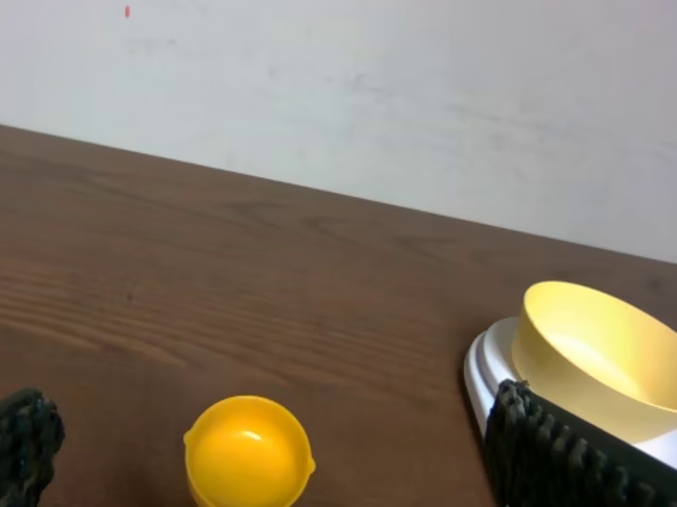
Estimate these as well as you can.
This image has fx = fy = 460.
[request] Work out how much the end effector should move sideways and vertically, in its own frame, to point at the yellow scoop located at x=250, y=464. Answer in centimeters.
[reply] 1.4 centimetres to the left, 14.3 centimetres down
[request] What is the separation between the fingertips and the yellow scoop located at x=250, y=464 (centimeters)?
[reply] 17.8 centimetres
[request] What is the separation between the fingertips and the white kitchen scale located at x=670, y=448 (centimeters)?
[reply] 32.8 centimetres
